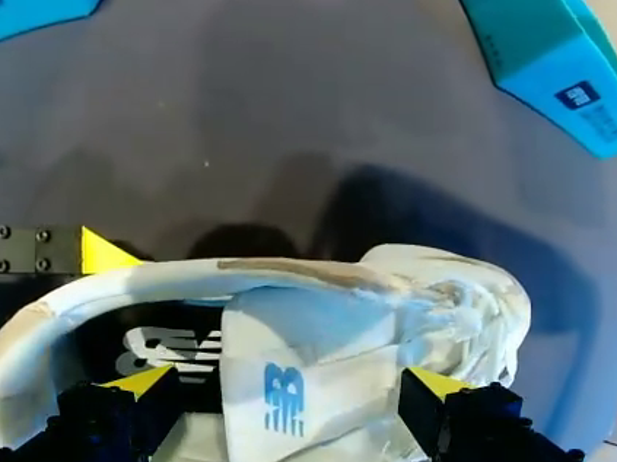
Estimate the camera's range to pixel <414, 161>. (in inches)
About 8.7 inches.
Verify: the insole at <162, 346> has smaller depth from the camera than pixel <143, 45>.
Yep.
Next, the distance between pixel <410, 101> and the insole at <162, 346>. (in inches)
About 9.7 inches.
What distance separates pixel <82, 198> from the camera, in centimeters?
About 15.2 centimeters.
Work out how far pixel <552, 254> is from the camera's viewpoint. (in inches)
About 10.7 inches.
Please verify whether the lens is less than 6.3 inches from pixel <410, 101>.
Nope.
